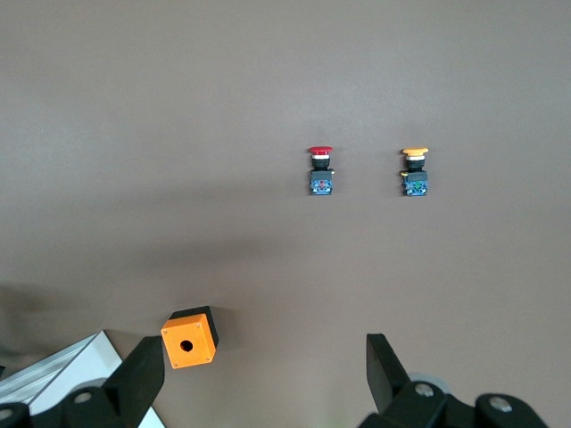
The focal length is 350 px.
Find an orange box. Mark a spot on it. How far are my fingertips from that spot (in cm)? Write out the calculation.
Where the fingertips would meet: pixel (264, 341), depth ≈ 16.4 cm
Orange box: pixel (189, 332), depth ≈ 58.1 cm
Forward = object depth - fingertip depth = 58.1 - 16.4 = 41.7 cm
Right of the fingertips ≈ -15.5 cm
Down from the fingertips ≈ 13.7 cm
Total distance = √(forward² + right² + down²) = √(41.7² + (-15.5)² + 13.7²) = 46.5 cm
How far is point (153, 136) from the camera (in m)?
0.578
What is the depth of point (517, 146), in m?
0.570
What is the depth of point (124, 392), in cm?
11.5
